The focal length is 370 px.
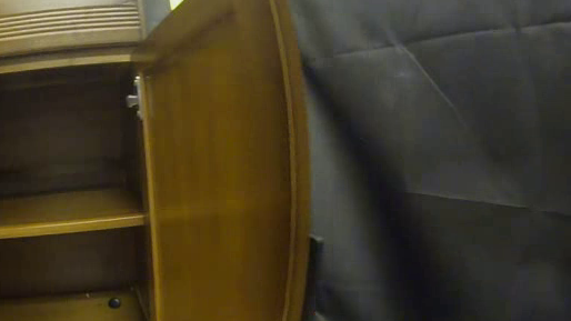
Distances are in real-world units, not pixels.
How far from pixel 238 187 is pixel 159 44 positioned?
0.180 metres

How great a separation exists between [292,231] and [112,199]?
0.432 m

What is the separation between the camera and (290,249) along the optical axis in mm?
165

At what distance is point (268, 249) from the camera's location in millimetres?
182

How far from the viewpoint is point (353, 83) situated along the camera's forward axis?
94.3 centimetres

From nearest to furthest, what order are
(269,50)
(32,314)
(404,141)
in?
(269,50), (32,314), (404,141)

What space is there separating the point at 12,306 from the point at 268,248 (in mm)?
754

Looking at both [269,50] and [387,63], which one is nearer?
[269,50]

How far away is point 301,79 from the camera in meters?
0.163

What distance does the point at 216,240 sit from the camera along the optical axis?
24.4cm

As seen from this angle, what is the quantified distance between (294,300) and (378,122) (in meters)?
0.790

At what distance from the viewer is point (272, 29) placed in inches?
6.24

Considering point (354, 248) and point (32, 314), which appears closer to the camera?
point (32, 314)

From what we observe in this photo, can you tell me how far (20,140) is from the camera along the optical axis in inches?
22.44

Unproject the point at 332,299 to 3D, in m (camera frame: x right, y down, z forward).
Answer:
(0.179, 0.459, 1.029)

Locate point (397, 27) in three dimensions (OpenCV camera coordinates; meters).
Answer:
(0.305, -0.350, 0.788)

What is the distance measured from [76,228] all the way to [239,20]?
1.082 ft

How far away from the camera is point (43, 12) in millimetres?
304

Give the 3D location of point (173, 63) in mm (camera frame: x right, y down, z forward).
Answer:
(-85, -91, 272)

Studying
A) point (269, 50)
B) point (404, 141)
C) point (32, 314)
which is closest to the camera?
point (269, 50)

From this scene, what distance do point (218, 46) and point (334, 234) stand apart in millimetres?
915

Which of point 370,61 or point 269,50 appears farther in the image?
point 370,61

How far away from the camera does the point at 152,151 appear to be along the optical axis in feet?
1.213
